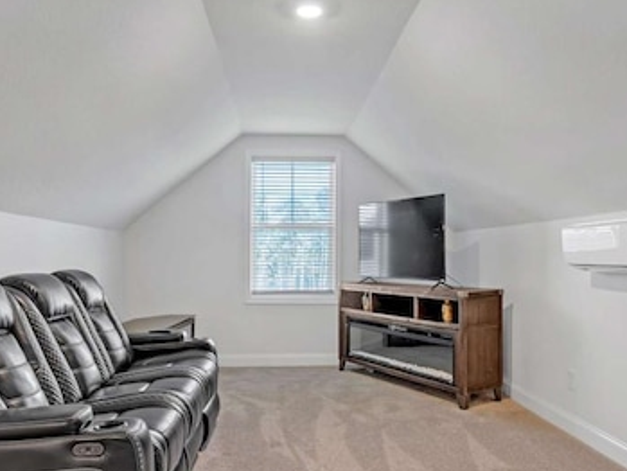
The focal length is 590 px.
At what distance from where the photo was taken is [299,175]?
20.5ft

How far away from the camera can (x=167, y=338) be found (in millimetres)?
3876

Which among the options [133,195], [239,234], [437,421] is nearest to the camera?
[437,421]

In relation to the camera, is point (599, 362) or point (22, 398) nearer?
point (22, 398)

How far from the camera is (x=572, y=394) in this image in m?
3.79

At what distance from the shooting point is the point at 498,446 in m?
3.50

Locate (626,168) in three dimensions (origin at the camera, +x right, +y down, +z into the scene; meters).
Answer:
(1.53, -0.32, 2.98)

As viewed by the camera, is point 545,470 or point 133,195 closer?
point 545,470

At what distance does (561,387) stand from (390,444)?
1.28 m

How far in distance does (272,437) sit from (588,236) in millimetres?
2196

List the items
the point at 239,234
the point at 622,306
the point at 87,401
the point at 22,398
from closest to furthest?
the point at 22,398
the point at 87,401
the point at 622,306
the point at 239,234

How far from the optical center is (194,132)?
4881mm

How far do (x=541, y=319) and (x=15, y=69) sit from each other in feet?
11.8

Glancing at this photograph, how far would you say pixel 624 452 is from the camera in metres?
3.18

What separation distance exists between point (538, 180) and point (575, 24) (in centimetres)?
147

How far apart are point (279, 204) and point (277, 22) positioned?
2.97 metres

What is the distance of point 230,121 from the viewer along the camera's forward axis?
17.7 feet

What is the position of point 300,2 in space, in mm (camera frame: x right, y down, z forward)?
(-70, -1188, 3126)

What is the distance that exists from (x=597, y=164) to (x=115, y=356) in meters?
2.94

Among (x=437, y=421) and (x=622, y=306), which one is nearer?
(x=622, y=306)

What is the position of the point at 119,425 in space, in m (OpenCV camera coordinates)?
(-0.67, 0.66, 1.98)

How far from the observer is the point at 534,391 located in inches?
169

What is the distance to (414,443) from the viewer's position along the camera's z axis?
11.6ft
